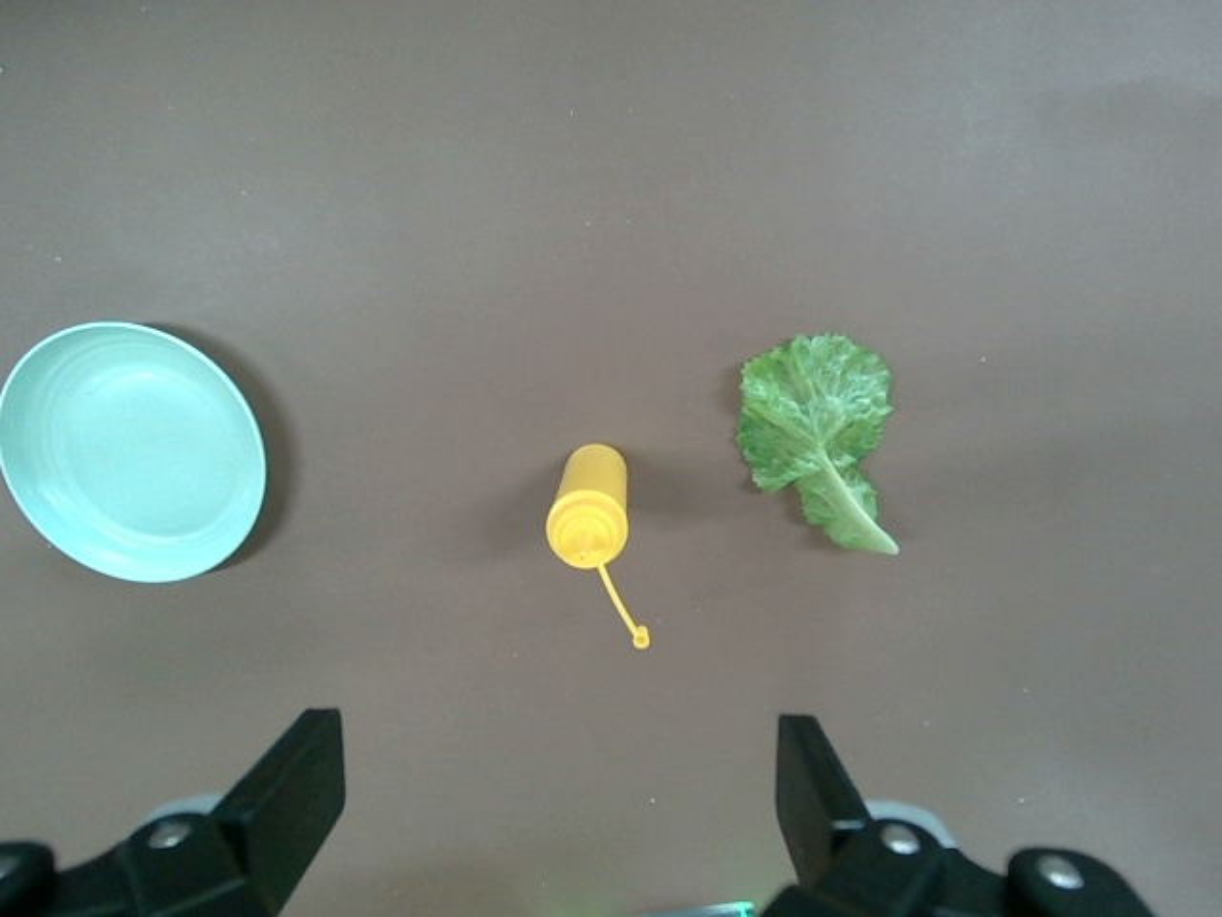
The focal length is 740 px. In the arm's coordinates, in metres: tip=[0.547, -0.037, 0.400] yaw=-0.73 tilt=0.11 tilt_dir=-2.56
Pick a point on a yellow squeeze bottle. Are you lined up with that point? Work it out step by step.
Yellow squeeze bottle: at (587, 520)
Spot straight below the gripper: (610, 424)
Offset right in the picture ≈ -0.010 m
Offset up in the picture ≈ -0.029 m
Picture right, in the arm's axes = (cos(yaw), sin(yaw)) = (cos(-0.73), sin(-0.73)) = (0.745, -0.667)
Picture up, in the arm's axes = (-sin(yaw), cos(yaw)) = (0.667, 0.745)
Move = offset right × picture right + offset up × picture up = -0.010 × (0.745, -0.667) + (-0.029) × (0.667, 0.745) = (-0.027, -0.015) m
Goal = tip + move = (0.547, -0.037) + (-0.027, -0.015) = (0.520, -0.052) m
Length of the move = √((-0.027)² + (-0.015)²) = 0.031 m
Lined up (within 0.02 m)? 0.031 ≥ 0.02, so no
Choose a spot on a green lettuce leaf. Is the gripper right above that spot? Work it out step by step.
Green lettuce leaf: at (816, 409)
Spot straight below the gripper: (610, 424)
Offset right in the picture ≈ 0.148 m
Offset up in the picture ≈ 0.012 m
Picture right, in the arm's axes = (cos(yaw), sin(yaw)) = (cos(-0.73), sin(-0.73)) = (0.745, -0.667)
Picture up, in the arm's axes = (-sin(yaw), cos(yaw)) = (0.667, 0.745)
Move = offset right × picture right + offset up × picture up = 0.148 × (0.745, -0.667) + 0.012 × (0.667, 0.745) = (0.118, -0.090) m
Goal = tip + move = (0.547, -0.037) + (0.118, -0.090) = (0.665, -0.127) m
Length of the move = √(0.118² + (-0.090)²) = 0.148 m
Lined up (within 0.02 m)? 0.148 ≥ 0.02, so no
